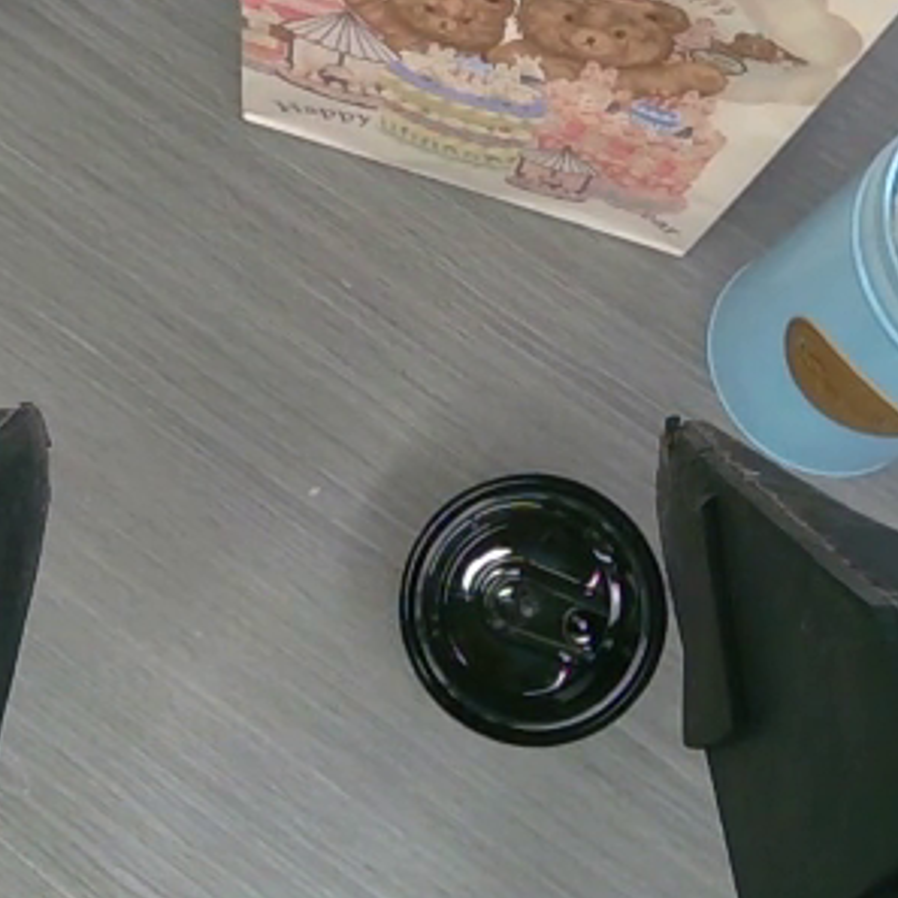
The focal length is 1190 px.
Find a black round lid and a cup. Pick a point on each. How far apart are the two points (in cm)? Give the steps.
Black round lid: pixel (530, 594), depth ≈ 41.2 cm
Cup: pixel (839, 373), depth ≈ 42.6 cm
Offset in the image plane ≈ 13.6 cm
Depth offset = 42.6 - 41.2 = 1.4 cm
Distance = sqrt(offset in the image plane^2 + depth offset^2) = sqrt(13.6^2 + 1.4^2) = 13.7 cm
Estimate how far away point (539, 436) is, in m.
0.508
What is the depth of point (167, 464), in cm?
48.8
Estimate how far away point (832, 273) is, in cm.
41.2
